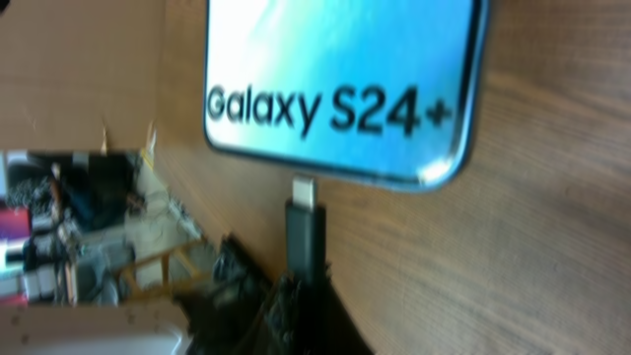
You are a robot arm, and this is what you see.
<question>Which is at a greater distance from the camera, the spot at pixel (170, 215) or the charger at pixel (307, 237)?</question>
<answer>spot at pixel (170, 215)</answer>
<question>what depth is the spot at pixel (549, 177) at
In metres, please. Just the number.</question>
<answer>0.24</answer>
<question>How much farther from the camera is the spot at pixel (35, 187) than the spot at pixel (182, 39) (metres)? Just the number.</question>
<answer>1.76</answer>
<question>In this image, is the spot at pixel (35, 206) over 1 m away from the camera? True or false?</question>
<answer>true</answer>
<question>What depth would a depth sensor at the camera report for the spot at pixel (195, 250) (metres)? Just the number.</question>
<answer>2.21</answer>
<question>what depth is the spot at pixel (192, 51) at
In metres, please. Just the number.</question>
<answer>0.63</answer>
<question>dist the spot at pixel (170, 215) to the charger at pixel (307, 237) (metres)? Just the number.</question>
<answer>2.77</answer>
